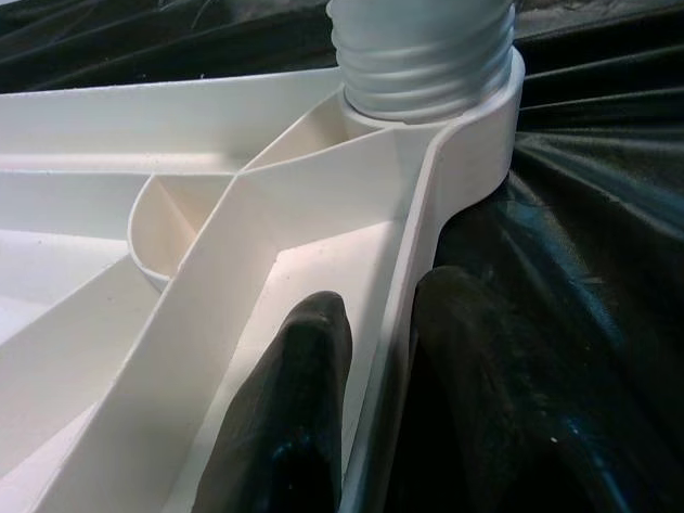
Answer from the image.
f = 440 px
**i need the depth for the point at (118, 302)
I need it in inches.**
5.8 in

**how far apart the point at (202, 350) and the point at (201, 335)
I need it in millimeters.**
4 mm

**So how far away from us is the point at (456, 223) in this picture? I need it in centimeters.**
15.6 cm

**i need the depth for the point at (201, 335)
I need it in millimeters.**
130 mm

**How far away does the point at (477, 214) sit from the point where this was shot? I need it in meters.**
0.156 m

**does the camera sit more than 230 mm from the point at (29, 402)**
no

